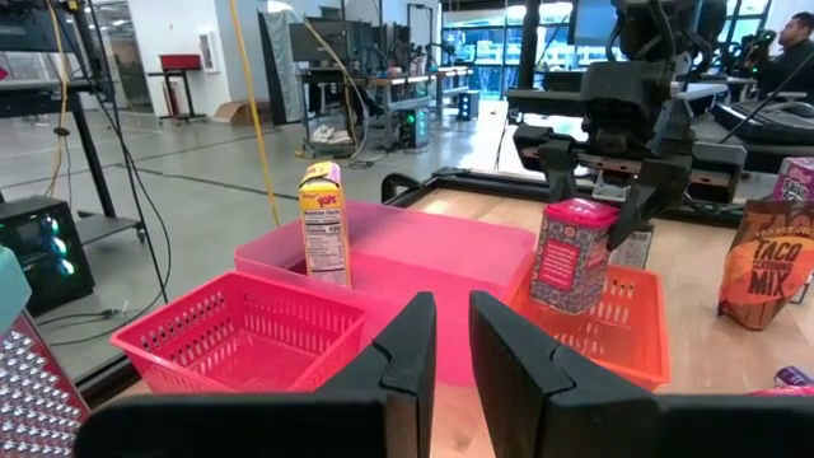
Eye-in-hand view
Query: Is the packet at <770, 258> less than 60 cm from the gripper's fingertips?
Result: yes
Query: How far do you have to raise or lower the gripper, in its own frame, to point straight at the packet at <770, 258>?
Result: down by 8.6 cm
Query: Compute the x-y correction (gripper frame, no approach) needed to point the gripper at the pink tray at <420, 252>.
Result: right by 0.1 cm; down by 14.4 cm
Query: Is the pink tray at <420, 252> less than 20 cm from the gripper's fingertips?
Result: no
